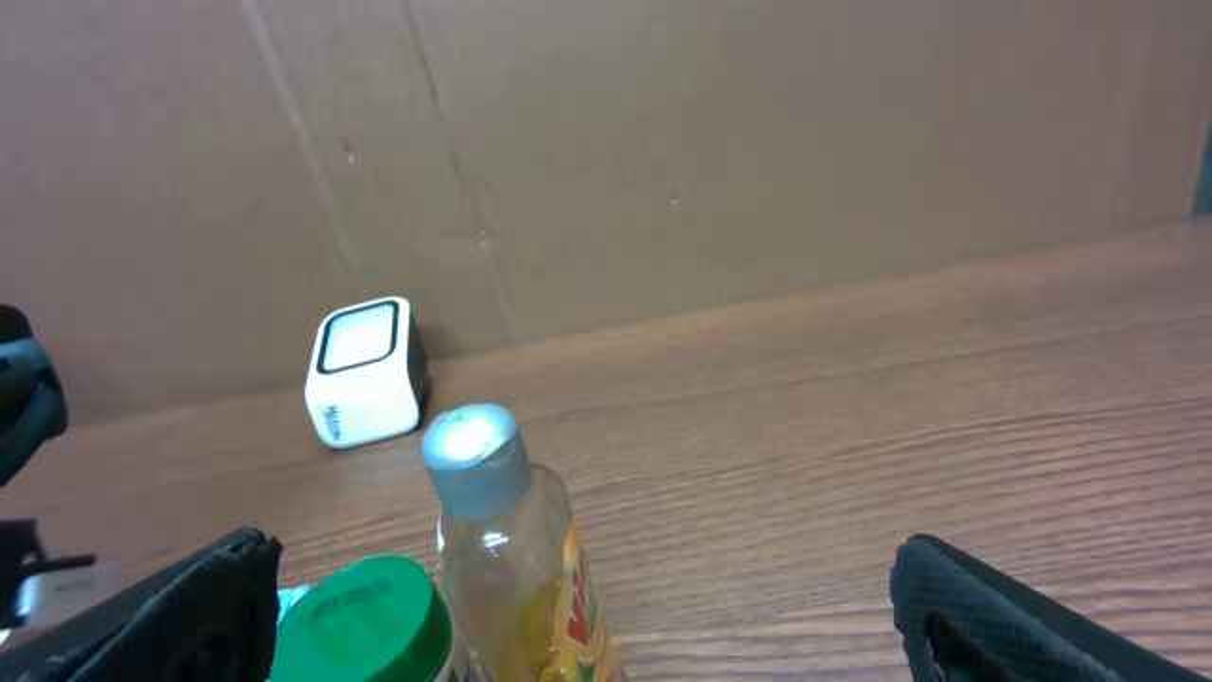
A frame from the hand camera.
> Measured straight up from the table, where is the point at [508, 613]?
10.6 centimeters
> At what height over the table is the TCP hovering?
18.9 centimeters
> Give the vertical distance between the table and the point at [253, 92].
29.6 centimeters
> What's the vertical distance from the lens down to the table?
25.9 centimeters
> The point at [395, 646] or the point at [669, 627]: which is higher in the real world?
the point at [395, 646]
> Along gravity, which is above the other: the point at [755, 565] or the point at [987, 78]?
the point at [987, 78]
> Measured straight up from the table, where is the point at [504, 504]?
14.2 centimeters
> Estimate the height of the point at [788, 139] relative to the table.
14.9 centimeters
